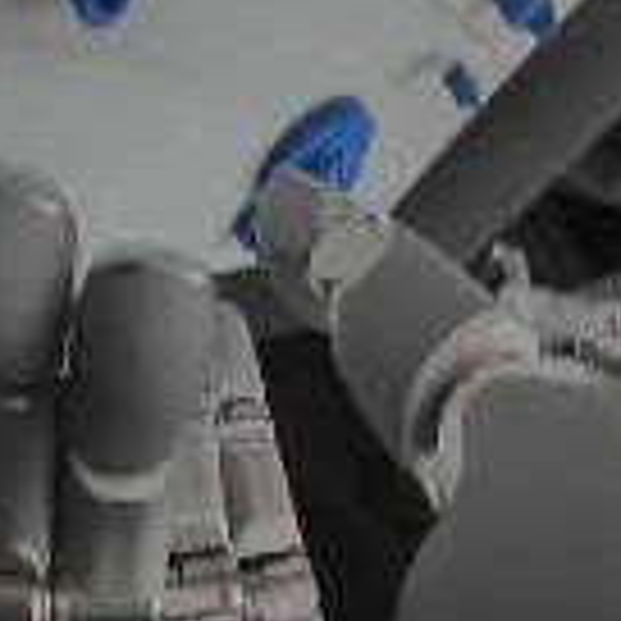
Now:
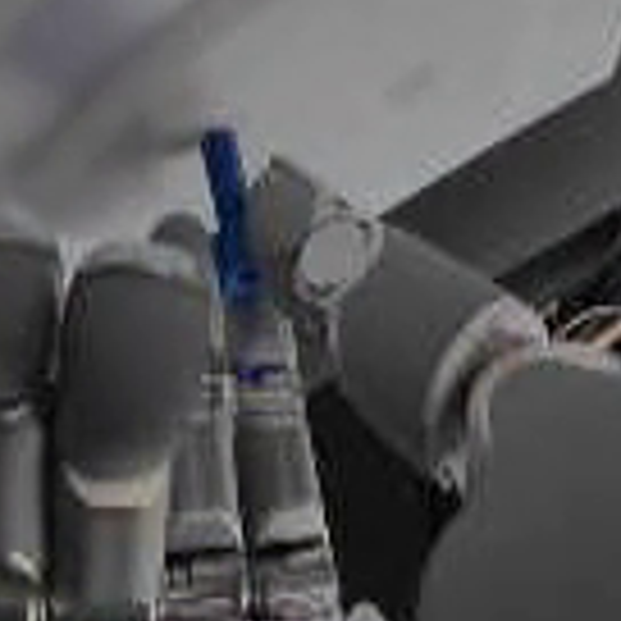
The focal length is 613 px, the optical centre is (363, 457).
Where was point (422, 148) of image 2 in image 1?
out of view
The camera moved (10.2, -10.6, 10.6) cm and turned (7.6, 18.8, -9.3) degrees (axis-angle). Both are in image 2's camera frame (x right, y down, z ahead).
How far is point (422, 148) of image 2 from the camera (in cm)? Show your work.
Match in image 1: out of view, so can't triangulate
Estimated depth ≈ 20.9 cm
